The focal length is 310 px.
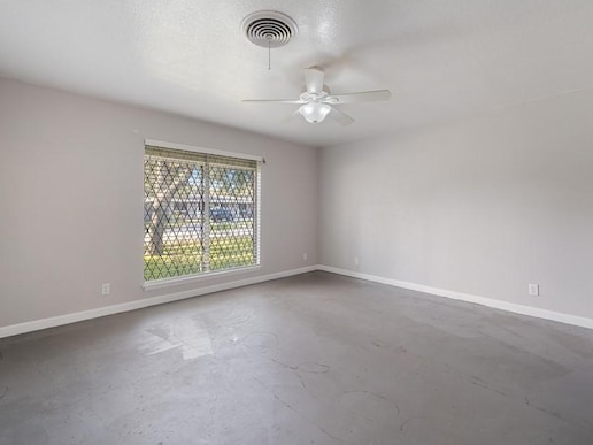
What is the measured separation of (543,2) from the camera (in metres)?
1.77

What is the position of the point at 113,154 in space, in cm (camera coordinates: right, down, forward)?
(-208, -77, 351)

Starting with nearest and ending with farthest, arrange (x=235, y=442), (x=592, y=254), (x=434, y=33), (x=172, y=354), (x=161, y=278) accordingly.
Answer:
(x=235, y=442), (x=434, y=33), (x=172, y=354), (x=592, y=254), (x=161, y=278)

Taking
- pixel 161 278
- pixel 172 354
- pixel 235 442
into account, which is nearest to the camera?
pixel 235 442

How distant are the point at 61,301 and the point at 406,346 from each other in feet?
11.2

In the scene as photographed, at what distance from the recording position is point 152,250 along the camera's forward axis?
3.89 meters

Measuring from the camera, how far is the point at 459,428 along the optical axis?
5.71 ft

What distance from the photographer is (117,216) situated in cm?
356

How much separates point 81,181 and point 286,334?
2.68 metres

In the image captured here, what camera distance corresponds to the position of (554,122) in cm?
328

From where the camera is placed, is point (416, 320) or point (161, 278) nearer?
point (416, 320)

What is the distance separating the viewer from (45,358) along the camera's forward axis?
251 cm

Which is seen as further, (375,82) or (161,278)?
(161,278)

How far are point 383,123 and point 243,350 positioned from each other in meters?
3.37

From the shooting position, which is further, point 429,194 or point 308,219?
point 308,219

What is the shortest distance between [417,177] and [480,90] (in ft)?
5.17

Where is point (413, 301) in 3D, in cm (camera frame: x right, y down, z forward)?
(151, 102, 403)

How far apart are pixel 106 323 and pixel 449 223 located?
168 inches

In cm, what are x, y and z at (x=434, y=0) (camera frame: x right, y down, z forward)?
(81, -129, 176)

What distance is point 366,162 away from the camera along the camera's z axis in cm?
519

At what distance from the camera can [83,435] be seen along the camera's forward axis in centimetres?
168

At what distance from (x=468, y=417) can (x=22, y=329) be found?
149 inches

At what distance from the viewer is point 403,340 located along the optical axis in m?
2.87
